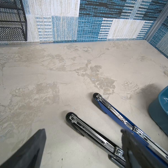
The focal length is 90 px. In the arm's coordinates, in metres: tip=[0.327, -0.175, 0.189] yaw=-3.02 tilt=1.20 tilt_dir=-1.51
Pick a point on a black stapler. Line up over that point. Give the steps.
Black stapler: at (88, 130)
Spot straight below the gripper: (70, 156)
Gap right in the picture: about 0.041 m
Gap up in the picture: about 0.045 m
Picture right, in the arm's axes = (cos(yaw), sin(yaw)) = (cos(-3.02), sin(-3.02)) = (-0.993, -0.121)
Picture up, in the arm's axes = (-sin(yaw), cos(yaw)) = (0.121, -0.993)
Move = gap right * picture right + gap up * picture up = 0.041 * (-0.993, -0.121) + 0.045 * (0.121, -0.993) = (-0.035, -0.050) m
New position = tip + move = (0.327, -0.175) + (-0.035, -0.050) = (0.292, -0.225) m
Length of the move = sqrt((-0.035)^2 + (-0.050)^2) = 0.061 m
Lined up before the move (within 0.02 m)? 0.061 >= 0.02, so no
